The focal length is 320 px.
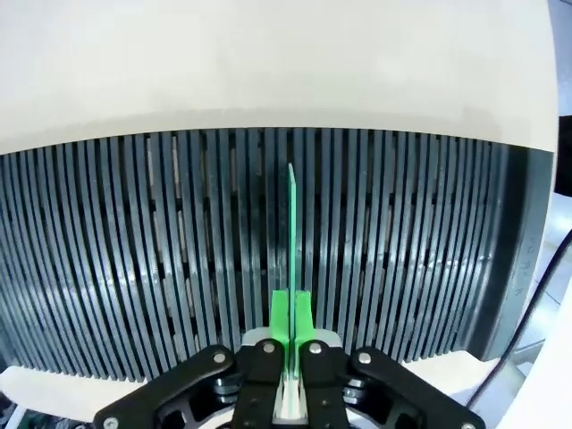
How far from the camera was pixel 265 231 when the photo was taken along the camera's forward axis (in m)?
0.188

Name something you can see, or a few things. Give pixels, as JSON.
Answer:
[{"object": "BCB", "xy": [290, 242]}]

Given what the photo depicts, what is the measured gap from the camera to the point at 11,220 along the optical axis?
0.162 meters

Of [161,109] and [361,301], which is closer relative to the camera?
[161,109]

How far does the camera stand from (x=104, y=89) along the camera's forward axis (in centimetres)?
16.7

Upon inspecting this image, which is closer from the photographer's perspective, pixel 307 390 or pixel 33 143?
pixel 307 390

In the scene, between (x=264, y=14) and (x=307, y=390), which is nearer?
(x=307, y=390)

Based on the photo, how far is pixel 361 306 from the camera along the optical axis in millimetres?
211

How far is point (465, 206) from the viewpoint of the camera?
0.648 ft

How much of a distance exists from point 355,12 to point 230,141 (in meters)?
0.119

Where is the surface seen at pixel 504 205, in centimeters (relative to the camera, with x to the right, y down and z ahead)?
(16.3, -1.3, 19.8)

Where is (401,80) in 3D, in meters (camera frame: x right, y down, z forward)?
(0.078, -0.095, 0.190)

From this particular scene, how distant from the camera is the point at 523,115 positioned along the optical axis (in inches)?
8.15

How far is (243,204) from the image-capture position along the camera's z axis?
0.179 meters

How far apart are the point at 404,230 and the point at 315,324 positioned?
87 mm

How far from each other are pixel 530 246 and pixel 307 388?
0.677 ft

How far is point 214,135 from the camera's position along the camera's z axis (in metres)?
0.166

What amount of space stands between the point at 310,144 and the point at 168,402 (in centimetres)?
14.3
